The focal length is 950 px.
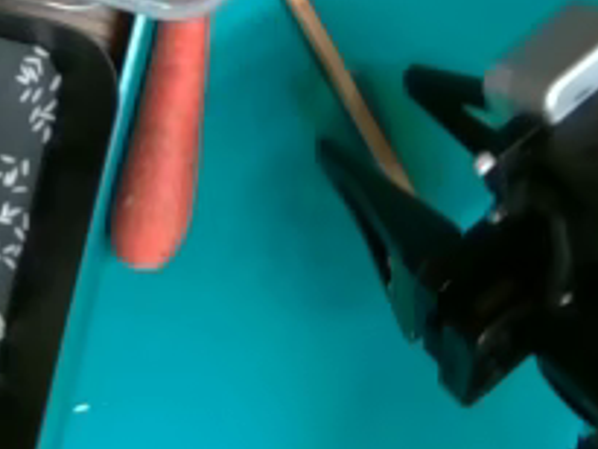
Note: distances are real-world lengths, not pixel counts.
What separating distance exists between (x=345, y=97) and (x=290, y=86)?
0.025 metres

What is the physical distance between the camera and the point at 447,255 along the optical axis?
31.6cm

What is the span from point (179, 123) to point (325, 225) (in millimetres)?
94

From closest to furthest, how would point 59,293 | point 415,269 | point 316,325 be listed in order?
point 415,269 < point 59,293 < point 316,325

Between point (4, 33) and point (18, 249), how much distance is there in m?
0.082

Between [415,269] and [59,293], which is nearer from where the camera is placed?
[415,269]

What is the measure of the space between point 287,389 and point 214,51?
0.153 metres

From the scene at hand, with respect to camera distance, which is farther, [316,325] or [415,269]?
[316,325]

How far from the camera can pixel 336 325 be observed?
43.2cm

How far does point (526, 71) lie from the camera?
0.273 meters

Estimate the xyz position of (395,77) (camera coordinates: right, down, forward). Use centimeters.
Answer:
(3.9, -6.3, 41.6)

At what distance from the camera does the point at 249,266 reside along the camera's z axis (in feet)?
1.322

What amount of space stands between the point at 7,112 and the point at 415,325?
6.46 inches

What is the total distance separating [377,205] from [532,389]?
0.646 feet

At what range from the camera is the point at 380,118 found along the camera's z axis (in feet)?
1.366

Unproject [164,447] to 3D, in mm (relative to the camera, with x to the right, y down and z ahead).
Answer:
(-57, 93, 404)

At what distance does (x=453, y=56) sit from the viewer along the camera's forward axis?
0.428 meters

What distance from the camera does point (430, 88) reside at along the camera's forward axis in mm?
380

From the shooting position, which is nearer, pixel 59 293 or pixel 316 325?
pixel 59 293

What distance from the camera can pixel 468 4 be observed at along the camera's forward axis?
0.425 metres

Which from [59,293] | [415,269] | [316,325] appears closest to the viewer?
[415,269]

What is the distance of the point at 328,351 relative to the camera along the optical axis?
433mm

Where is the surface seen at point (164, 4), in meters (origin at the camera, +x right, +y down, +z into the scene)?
(-0.037, -0.060, 0.254)
